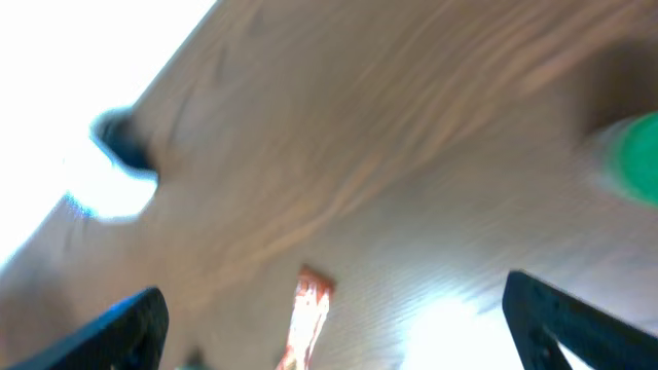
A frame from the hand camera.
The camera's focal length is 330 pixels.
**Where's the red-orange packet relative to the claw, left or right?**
Left

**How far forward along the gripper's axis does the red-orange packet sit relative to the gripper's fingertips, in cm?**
Approximately 26.5 centimeters

